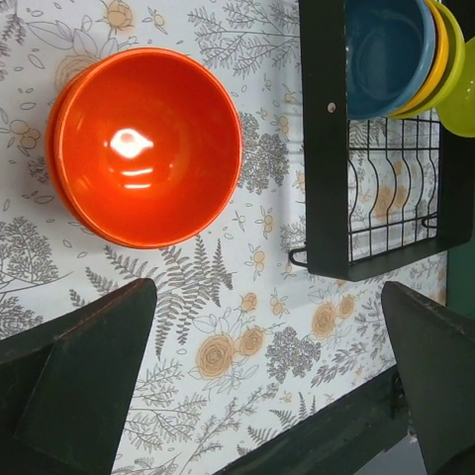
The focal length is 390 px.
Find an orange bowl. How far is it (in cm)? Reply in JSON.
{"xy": [147, 131], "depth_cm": 24.5}
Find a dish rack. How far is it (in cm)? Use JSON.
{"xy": [390, 183], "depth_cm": 50.4}
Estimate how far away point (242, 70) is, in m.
0.336
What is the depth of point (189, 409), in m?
0.333
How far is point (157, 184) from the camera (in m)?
0.255
